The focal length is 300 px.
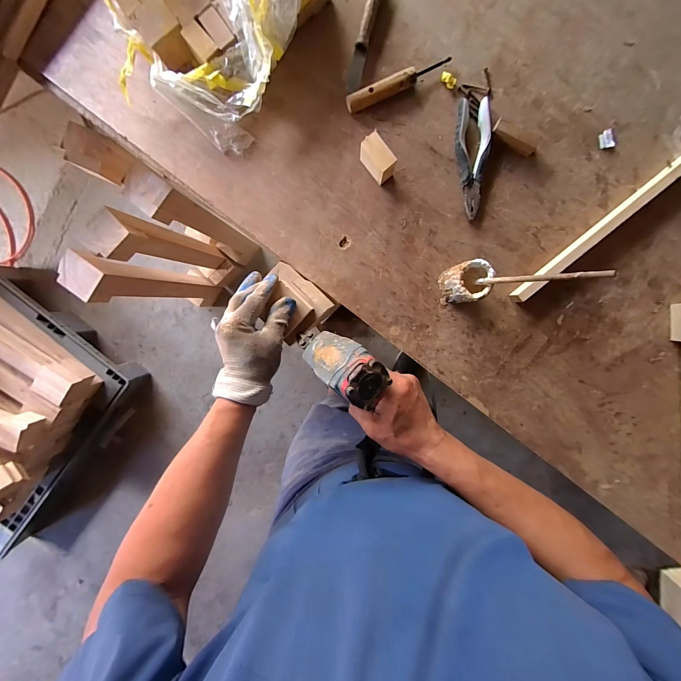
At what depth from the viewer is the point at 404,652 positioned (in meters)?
0.184

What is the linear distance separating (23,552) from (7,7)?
2.221m

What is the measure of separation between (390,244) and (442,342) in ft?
0.699

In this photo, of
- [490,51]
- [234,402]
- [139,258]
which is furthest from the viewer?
[139,258]

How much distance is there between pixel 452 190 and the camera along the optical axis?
550 millimetres

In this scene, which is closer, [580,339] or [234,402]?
[234,402]

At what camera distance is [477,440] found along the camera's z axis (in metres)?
1.260

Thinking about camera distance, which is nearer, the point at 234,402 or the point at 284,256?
the point at 234,402

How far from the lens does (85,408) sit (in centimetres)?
127.7

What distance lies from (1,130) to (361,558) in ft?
6.547

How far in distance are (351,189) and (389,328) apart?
0.270 metres

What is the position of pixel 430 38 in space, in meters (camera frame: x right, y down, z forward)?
(0.154, -0.519, 0.517)

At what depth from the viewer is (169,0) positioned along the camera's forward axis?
0.482 metres

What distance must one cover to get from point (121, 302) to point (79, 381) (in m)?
0.390

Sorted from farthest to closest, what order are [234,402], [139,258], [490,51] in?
[139,258] > [490,51] > [234,402]

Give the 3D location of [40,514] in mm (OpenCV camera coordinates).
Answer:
(-1481, 859, 1490)

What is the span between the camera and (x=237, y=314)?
383 millimetres

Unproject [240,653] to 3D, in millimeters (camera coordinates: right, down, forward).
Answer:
(-63, 199, 192)

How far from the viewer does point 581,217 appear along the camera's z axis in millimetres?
539

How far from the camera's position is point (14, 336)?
3.802 ft

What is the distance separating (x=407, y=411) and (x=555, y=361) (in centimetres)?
40.3

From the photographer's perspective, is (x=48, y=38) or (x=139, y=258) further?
(x=139, y=258)

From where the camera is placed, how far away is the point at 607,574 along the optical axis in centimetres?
29.9
